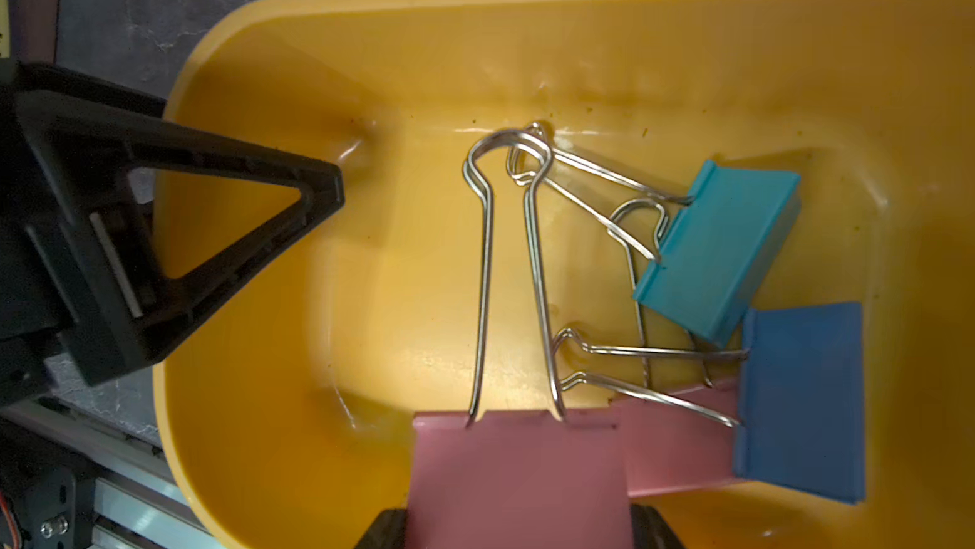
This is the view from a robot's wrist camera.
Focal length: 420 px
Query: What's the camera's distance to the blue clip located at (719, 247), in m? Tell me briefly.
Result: The blue clip located at (719, 247) sits 0.138 meters from the camera.
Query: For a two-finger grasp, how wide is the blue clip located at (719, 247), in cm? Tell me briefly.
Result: The estimated width of the blue clip located at (719, 247) is 3.4 centimeters.
